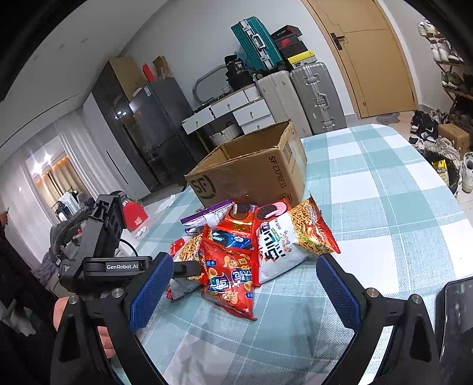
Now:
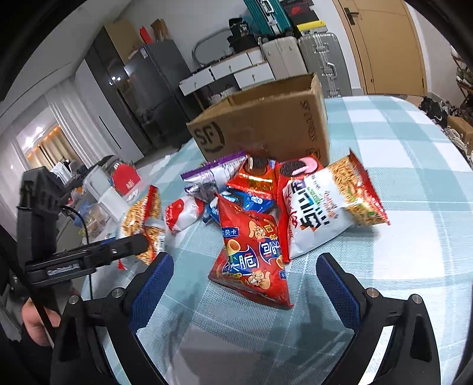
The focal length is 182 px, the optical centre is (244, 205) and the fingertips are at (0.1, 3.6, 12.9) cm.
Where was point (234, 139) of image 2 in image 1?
[223, 189]
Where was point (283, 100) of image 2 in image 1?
[255, 157]
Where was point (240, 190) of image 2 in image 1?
[226, 232]
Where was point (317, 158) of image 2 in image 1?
[289, 201]
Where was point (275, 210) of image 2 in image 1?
[253, 246]
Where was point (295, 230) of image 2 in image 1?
[261, 261]
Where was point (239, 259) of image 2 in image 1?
[216, 281]
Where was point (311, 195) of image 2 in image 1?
[274, 234]
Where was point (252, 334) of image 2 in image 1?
[227, 338]
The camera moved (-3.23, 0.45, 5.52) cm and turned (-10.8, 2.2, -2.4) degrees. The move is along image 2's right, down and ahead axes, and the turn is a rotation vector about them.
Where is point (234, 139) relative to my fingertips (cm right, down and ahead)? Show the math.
In image 1: (223, 189)
Lens distortion: small
With the camera's turn undone = (223, 189) rotated by (10.8, -2.2, 2.4) degrees = (216, 152)
Shift in x = 216 − 234 = -18 px
Pixels from centre = 216 − 244 = -28 px
Depth = (focal length × move right − pixels from centre × move ahead) ÷ shift = (182 × (-3.23) − (-28) × 5.52) ÷ (-18) = (-587.86 − (-154.56)) ÷ (-18) = -433.3 ÷ (-18) = 24.1 cm
Right of the camera ≈ -1.5 cm
Down from the camera ≈ -9.1 cm
From the fingertips = (right, down, depth) − fingertips = (-1.5, -9.1, 24.1) − (0.1, 3.6, 12.9) = (-1.6, -12.7, 11.2) cm
Between the fingers? no
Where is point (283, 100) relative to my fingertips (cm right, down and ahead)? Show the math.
In image 1: (255, 157)
Lens distortion: too large to triangulate
Depth ≈ 17.3 cm
Right of the camera ≈ 4.2 cm
Down from the camera ≈ -11.5 cm
From the fingertips = (right, down, depth) − fingertips = (4.2, -11.5, 17.3) − (0.1, 3.6, 12.9) = (4.1, -15.1, 4.4) cm
Between the fingers? no
